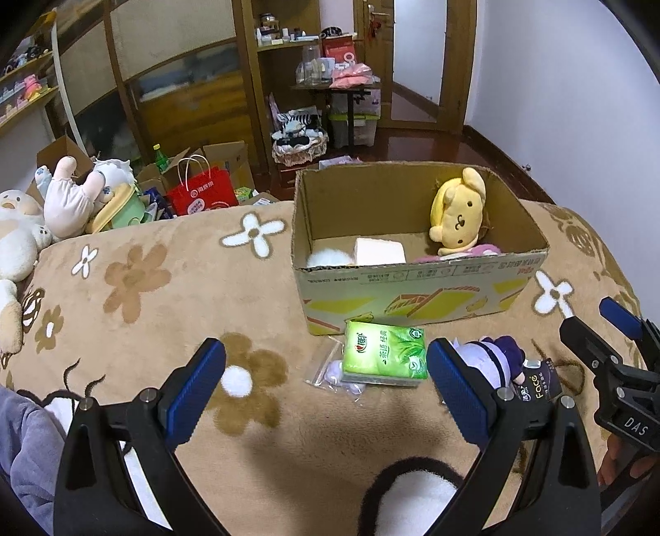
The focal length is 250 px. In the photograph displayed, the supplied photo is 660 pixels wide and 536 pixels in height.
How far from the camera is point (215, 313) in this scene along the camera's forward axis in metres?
0.282

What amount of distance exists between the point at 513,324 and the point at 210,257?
0.412 m

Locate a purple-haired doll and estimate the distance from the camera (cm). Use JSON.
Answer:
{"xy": [493, 361], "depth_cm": 17.7}

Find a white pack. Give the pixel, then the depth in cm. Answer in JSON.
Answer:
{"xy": [380, 251], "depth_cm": 25.3}

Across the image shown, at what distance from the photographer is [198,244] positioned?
357 millimetres

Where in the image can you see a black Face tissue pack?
(540,381)

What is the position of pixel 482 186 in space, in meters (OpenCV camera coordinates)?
(0.188, -0.100, 0.253)

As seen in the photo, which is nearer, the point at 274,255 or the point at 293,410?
the point at 293,410

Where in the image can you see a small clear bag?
(336, 373)

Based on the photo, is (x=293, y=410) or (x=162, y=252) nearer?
(x=293, y=410)

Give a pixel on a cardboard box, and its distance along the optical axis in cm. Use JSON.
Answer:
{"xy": [417, 284], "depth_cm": 19.3}

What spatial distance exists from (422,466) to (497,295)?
18.4 cm

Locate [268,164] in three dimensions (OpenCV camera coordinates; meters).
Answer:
(-0.299, -0.543, 1.214)

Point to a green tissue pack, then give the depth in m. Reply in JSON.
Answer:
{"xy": [385, 354], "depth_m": 0.202}

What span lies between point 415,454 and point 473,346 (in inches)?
4.47

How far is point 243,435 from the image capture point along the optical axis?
19.3 cm

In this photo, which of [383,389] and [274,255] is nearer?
[383,389]

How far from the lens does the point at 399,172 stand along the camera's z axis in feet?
0.879

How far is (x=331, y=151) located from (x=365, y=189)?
1.259m

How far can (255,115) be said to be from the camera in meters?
1.028

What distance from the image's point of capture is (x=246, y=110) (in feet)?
3.411

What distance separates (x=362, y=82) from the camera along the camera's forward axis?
0.803 meters

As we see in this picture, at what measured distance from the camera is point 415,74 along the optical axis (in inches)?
54.39
